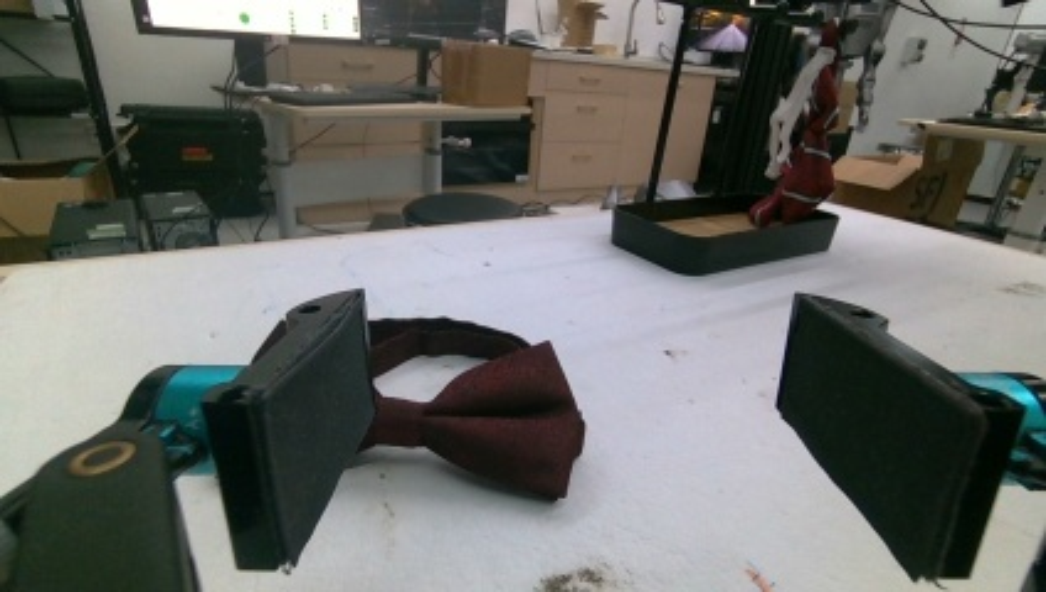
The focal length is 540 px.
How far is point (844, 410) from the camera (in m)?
0.082
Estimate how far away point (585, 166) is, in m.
3.115
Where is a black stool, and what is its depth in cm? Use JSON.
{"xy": [440, 208], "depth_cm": 135.5}
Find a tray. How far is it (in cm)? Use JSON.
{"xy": [728, 242], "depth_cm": 39.5}
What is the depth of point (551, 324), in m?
0.302
